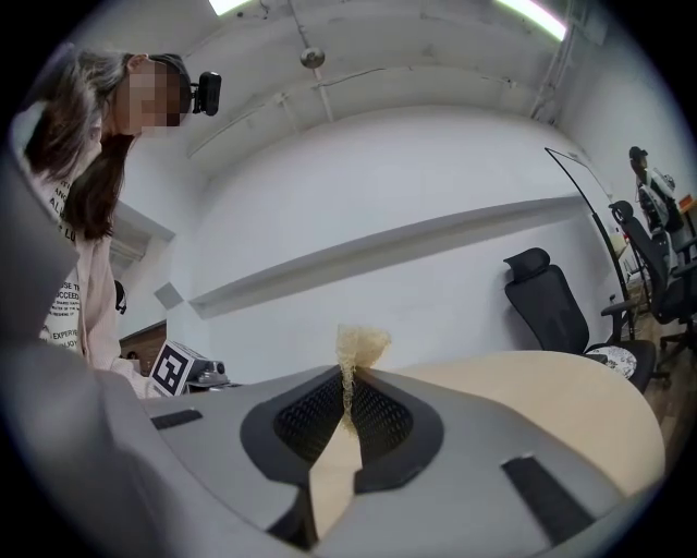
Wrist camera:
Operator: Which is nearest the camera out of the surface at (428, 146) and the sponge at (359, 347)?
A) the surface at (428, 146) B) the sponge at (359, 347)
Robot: B
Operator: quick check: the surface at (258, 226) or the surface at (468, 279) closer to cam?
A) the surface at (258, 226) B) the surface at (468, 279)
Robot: B
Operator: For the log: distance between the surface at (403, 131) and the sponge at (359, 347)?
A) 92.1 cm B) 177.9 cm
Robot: B
